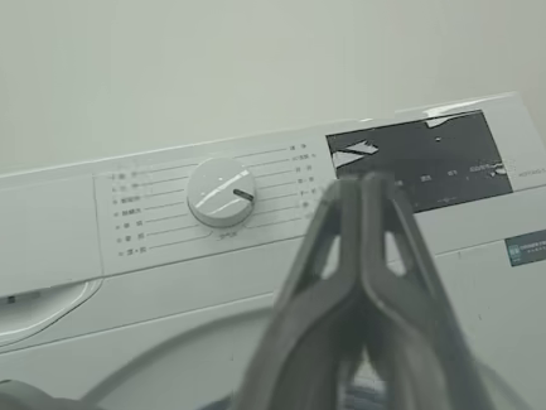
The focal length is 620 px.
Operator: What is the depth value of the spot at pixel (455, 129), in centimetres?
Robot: About 54.6 centimetres.
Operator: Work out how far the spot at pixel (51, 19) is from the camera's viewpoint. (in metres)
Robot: The depth is 1.142 metres.
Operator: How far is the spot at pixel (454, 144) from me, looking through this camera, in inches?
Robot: Around 21.3 inches.
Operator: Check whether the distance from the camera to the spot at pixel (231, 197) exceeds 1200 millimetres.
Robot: no
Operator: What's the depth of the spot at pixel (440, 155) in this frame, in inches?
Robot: Maybe 21.2 inches.
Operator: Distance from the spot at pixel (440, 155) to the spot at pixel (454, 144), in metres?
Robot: Approximately 0.018 metres.
